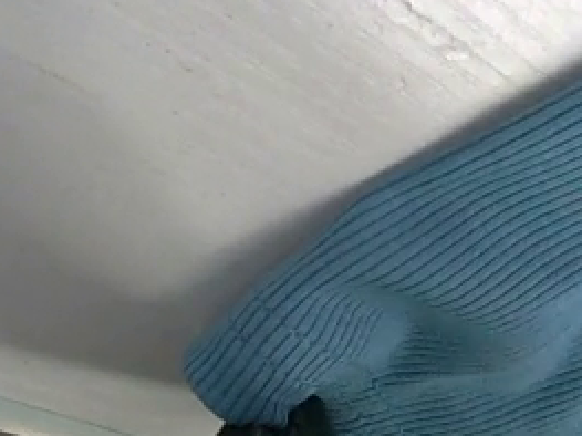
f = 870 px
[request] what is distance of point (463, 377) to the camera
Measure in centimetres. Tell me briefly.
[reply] The depth is 13.9 cm.
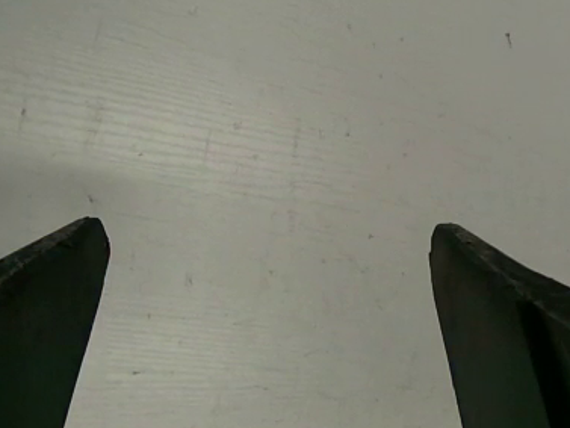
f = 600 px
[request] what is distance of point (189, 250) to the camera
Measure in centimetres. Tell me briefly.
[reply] The depth is 30.5 cm.
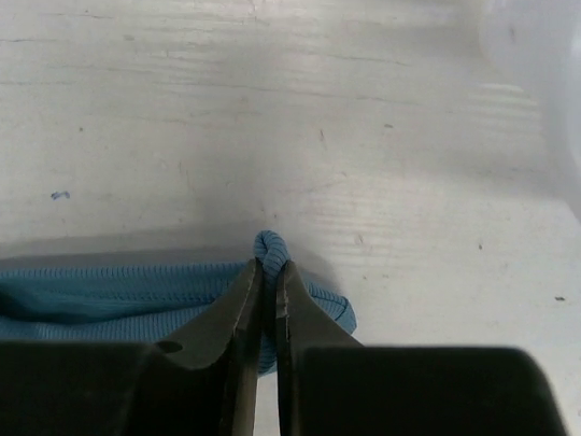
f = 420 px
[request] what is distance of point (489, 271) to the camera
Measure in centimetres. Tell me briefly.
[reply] The depth is 18.7 cm.
